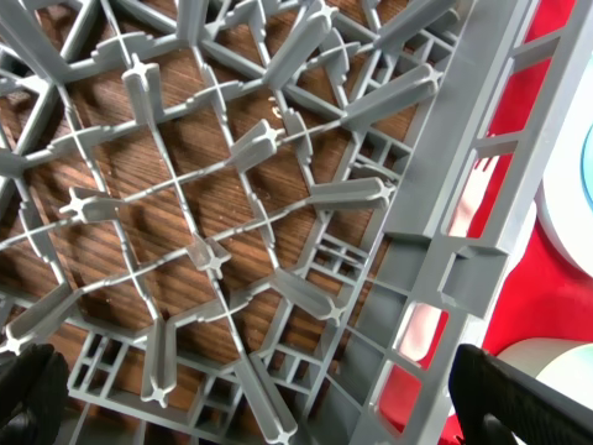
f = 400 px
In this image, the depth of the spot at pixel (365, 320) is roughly 25.3 centimeters.
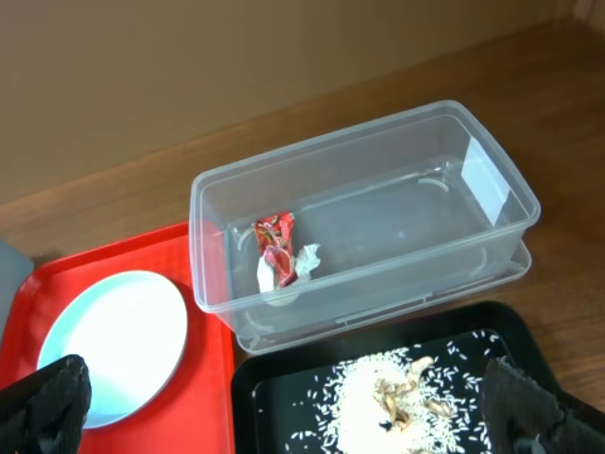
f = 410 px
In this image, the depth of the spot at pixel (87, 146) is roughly 65.0 centimeters.
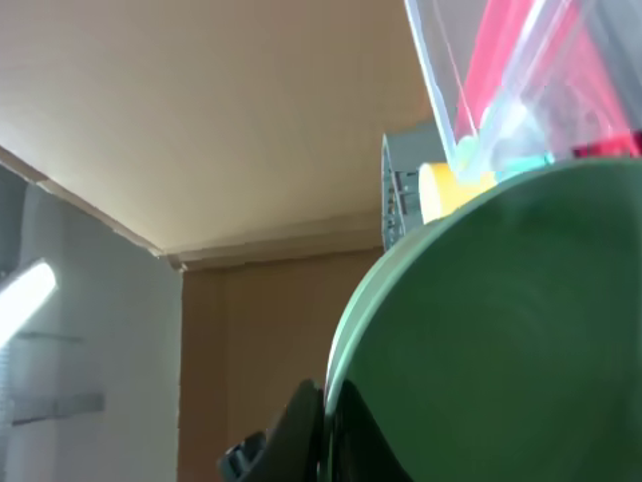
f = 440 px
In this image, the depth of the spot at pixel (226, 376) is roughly 121.1 centimeters.
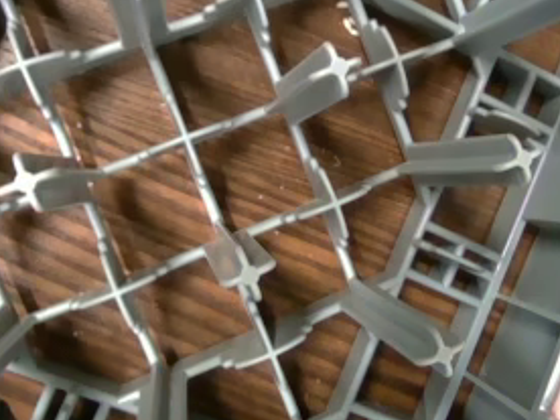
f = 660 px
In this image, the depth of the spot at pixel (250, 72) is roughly 24.2 centimeters.
